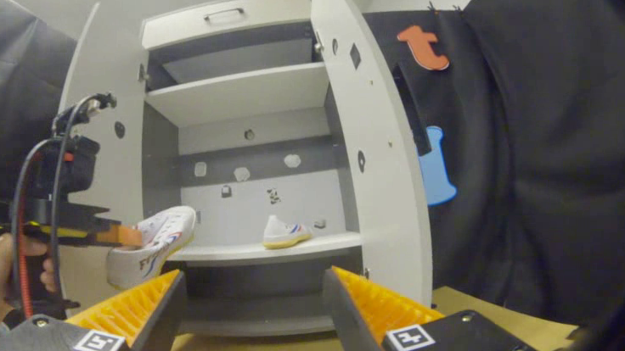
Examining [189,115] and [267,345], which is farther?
[189,115]

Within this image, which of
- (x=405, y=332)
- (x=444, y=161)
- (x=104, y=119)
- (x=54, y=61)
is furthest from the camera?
(x=444, y=161)

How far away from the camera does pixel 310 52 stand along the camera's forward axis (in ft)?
2.56

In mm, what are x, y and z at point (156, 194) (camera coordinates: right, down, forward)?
(-398, 62, 614)

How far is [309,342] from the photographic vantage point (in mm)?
562

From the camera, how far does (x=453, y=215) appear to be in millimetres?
926

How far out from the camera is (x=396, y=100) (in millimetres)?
302

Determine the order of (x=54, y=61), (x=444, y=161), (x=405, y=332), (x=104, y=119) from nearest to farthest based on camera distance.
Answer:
(x=405, y=332), (x=104, y=119), (x=54, y=61), (x=444, y=161)

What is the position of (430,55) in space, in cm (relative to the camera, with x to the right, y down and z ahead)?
(53.5, -55.5, 97.9)

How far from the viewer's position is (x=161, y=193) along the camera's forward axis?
0.65m

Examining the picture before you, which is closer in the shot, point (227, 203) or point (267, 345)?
point (267, 345)

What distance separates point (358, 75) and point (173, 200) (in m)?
0.64

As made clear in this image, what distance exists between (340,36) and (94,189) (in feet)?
1.74

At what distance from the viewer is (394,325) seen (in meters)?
0.09

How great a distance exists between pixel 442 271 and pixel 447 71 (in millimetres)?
891

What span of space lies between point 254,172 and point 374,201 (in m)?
0.49

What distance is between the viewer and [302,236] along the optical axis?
574 mm

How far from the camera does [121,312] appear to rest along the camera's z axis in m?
0.08

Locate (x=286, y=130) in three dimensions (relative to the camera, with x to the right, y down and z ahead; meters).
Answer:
(-0.081, -0.166, 0.859)

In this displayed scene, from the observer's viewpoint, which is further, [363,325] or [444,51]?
[444,51]

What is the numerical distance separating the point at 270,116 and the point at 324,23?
43.4 centimetres

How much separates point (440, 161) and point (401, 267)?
741mm

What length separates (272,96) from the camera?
73.9 cm
